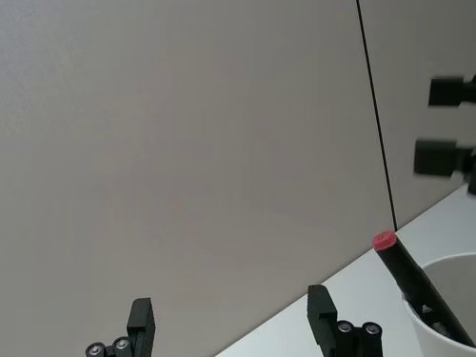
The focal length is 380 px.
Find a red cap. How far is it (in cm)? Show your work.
Position in the image: (384, 240)
Opposite edges: (373, 246), (395, 235)
Span in pixels = √((395 - 373)² + (246 - 235)²) = 25 px
Actual span ≈ 1.4 cm
Distance = focal length · actual span / span in pixels = 380 · 1.4 / 25 = 21.3 cm
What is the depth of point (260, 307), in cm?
40.2
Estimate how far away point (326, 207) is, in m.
0.43
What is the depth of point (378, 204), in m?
0.47
